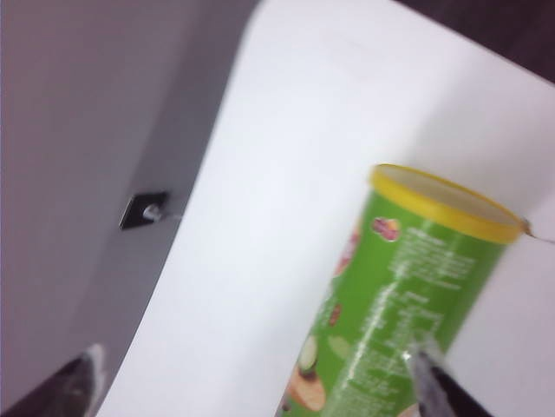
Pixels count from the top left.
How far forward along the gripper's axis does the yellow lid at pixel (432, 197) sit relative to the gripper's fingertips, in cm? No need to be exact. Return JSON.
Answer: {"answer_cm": 8}
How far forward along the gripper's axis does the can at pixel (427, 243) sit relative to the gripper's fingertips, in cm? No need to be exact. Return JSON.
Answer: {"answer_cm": 7}
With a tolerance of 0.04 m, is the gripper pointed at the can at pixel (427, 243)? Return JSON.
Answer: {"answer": false}
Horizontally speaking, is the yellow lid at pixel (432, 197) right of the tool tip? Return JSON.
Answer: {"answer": true}
